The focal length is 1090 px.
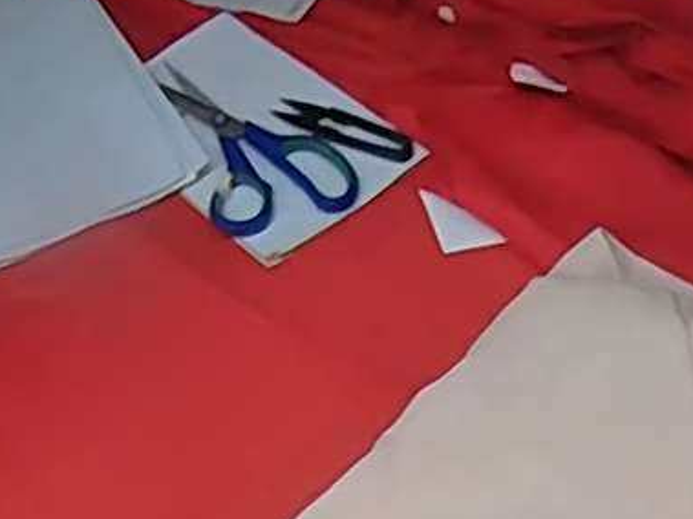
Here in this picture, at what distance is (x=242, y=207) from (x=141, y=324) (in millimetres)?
96

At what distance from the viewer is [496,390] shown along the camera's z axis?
534mm

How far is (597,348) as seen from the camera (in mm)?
533

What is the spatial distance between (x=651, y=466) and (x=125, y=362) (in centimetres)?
27.9

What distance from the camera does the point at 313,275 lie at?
617 mm

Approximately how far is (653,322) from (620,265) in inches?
2.17

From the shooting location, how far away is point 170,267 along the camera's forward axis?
2.046 ft

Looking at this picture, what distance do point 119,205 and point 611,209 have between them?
11.48 inches

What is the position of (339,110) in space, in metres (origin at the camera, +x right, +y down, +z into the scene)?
(-0.005, -0.094, 0.702)

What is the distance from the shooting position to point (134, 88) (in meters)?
0.712

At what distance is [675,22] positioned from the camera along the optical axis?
0.638m

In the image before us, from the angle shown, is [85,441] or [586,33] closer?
[85,441]

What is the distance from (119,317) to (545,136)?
279mm

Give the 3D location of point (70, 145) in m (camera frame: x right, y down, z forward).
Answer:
(-0.171, -0.071, 0.682)

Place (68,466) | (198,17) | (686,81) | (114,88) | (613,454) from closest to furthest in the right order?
(613,454) → (68,466) → (686,81) → (114,88) → (198,17)

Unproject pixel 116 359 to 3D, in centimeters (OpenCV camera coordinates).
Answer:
(-12.5, 5.4, 59.0)

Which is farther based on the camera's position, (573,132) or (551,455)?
(573,132)

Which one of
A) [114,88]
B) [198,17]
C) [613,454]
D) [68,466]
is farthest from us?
[198,17]

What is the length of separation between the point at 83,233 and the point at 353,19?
0.828ft

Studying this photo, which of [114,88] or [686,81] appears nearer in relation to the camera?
[686,81]

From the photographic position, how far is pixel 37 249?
0.643 metres

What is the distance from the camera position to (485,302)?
0.591 m

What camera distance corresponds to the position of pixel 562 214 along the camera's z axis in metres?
0.652
